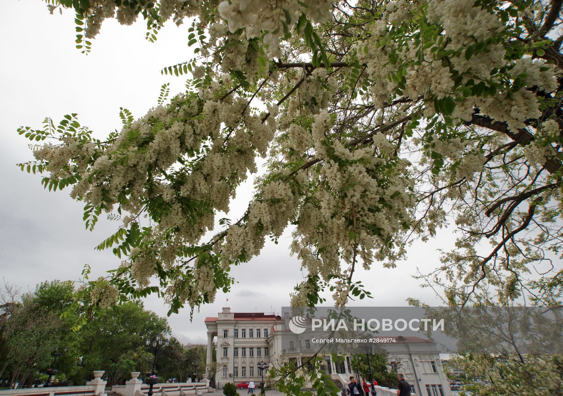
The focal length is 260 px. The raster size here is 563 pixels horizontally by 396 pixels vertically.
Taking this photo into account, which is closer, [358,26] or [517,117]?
[517,117]

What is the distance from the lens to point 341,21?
271 inches

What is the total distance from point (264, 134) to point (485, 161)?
14.6ft

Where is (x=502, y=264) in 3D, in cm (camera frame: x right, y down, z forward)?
(676, 203, 810)

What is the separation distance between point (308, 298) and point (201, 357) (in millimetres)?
67321

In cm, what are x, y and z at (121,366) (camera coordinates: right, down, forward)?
(-2159, 2267, 3569)

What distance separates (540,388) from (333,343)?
5.20 m

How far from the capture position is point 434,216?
8695mm

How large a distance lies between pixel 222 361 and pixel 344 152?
59.7 m

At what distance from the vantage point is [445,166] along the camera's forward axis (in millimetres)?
5727

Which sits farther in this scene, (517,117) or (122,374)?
(122,374)

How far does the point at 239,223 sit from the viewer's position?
151 inches

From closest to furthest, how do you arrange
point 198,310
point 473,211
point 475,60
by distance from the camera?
1. point 475,60
2. point 198,310
3. point 473,211

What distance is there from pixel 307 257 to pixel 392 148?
2036 millimetres

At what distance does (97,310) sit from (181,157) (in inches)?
102

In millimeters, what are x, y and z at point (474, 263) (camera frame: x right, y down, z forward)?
(6123, 2088, 8391)

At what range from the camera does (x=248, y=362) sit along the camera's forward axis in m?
52.9

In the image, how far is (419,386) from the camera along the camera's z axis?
9.23 meters

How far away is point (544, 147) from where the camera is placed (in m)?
3.95

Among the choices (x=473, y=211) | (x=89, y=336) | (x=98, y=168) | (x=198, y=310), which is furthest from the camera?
(x=89, y=336)

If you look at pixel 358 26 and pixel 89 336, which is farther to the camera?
pixel 89 336

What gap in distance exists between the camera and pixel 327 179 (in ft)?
9.67

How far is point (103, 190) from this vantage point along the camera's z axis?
3.02 metres
